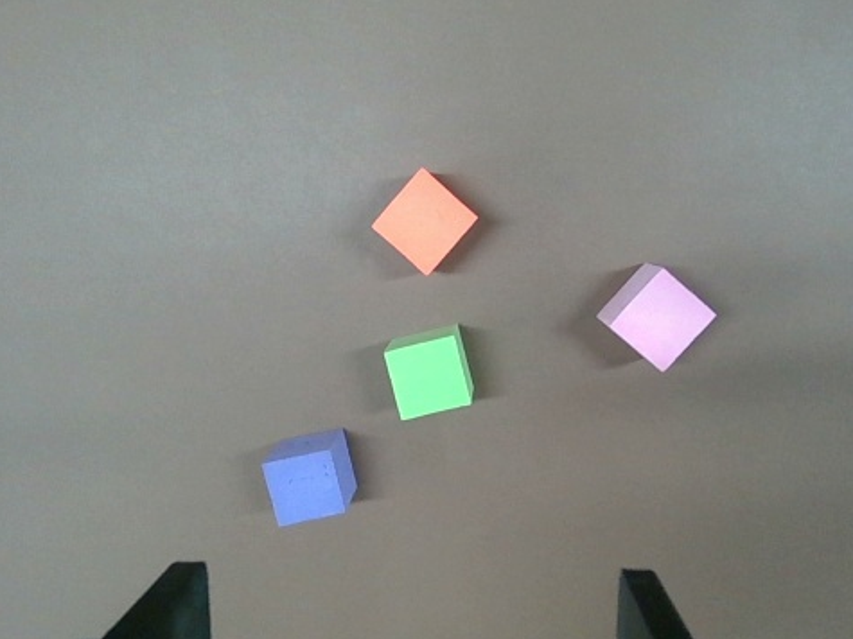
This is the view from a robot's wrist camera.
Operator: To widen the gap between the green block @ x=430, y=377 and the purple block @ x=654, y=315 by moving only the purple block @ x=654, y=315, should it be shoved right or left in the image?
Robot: right
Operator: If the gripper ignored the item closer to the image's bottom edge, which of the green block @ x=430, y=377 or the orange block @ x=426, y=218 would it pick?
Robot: the orange block
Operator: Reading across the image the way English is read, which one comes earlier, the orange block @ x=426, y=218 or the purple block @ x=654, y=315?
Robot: the orange block
